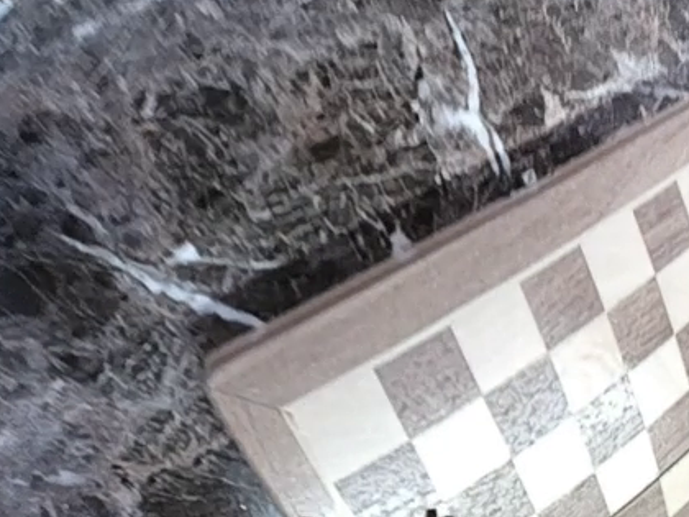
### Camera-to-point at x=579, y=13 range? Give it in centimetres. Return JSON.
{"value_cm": 22.8}

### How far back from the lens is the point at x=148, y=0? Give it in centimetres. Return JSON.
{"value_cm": 18.9}

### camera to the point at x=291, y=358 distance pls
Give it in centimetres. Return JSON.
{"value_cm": 18.0}

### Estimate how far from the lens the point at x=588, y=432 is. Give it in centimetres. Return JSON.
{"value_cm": 20.5}

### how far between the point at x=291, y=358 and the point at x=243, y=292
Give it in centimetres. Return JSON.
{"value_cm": 3.4}

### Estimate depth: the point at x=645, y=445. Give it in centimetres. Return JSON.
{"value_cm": 21.2}

